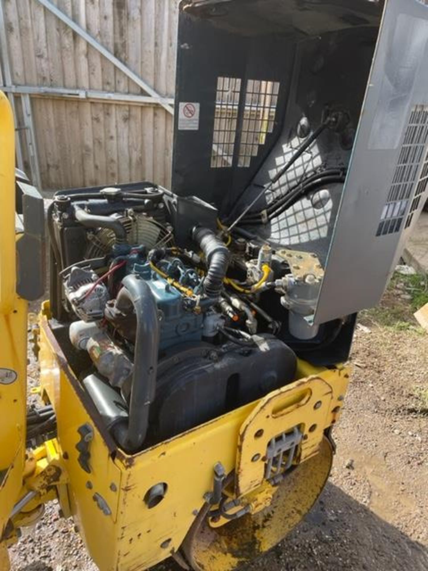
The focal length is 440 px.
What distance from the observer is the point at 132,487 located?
140cm

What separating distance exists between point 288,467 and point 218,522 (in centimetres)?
39

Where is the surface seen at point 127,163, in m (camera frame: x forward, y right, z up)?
(5.72, -1.11, 1.57)

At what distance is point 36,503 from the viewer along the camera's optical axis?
1833 mm

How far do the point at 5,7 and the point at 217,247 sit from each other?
4631 mm

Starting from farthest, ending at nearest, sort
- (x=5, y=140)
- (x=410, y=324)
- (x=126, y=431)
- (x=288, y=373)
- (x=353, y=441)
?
1. (x=410, y=324)
2. (x=353, y=441)
3. (x=288, y=373)
4. (x=126, y=431)
5. (x=5, y=140)

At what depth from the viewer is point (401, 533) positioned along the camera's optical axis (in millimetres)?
2439

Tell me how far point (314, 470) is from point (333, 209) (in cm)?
134

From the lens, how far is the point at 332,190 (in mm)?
2227

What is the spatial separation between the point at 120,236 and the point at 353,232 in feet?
3.13

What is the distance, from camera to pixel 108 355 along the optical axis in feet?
4.96

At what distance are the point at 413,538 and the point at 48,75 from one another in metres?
5.55

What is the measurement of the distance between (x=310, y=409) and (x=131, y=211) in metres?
1.18

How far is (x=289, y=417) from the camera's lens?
177 centimetres

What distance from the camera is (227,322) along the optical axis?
195cm

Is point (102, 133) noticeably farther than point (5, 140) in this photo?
Yes

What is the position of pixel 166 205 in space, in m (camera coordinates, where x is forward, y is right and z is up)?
(2.28, -0.24, 0.41)

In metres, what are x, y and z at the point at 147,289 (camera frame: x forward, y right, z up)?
(1.31, -0.19, -0.01)

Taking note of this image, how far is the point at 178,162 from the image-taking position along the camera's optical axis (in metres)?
2.52

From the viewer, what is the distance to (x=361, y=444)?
9.75ft

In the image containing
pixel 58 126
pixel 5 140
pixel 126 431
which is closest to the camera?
pixel 5 140

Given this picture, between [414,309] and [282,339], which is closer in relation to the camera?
[282,339]
